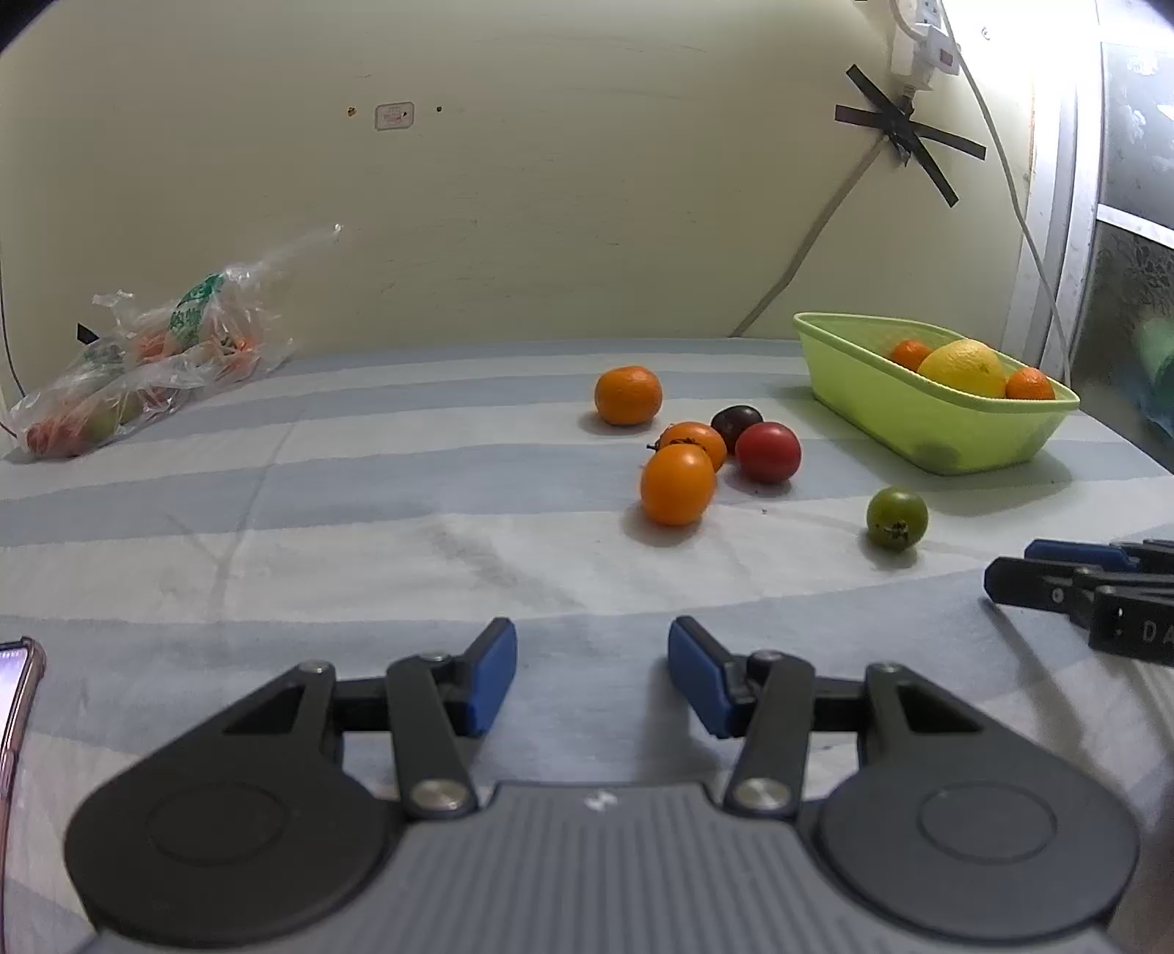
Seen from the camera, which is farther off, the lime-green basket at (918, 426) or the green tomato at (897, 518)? lime-green basket
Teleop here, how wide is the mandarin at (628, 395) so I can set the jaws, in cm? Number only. 3.8
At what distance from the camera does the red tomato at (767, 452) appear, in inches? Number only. 9.6
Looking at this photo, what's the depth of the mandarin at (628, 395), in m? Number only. 0.291
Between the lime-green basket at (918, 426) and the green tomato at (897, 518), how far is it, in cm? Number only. 9.0
